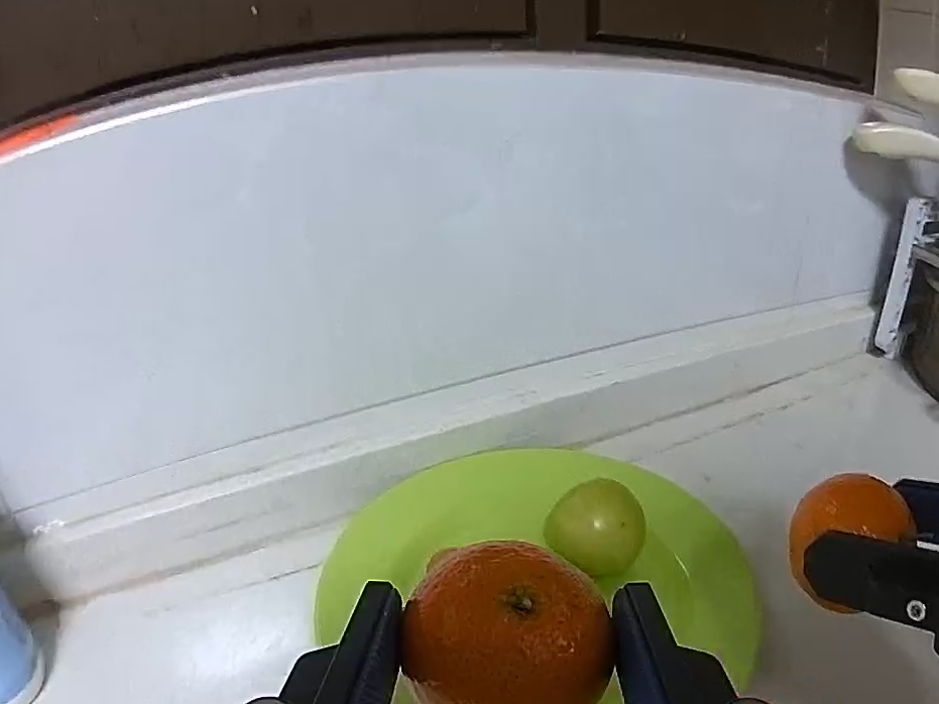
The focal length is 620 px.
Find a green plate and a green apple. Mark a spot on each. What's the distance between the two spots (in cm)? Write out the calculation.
Green plate: pixel (493, 495), depth ~ 35.9 cm
Green apple: pixel (594, 528), depth ~ 29.7 cm
Difference in the image plane ~ 5.1 cm
Depth difference = 35.9 - 29.7 = 6.2 cm
Total distance = sqrt(difference in the image plane**2 + depth difference**2) = sqrt(5.1**2 + 6.2**2) = 8.0 cm
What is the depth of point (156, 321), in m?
0.265
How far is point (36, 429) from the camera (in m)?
0.256
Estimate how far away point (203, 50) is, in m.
0.255
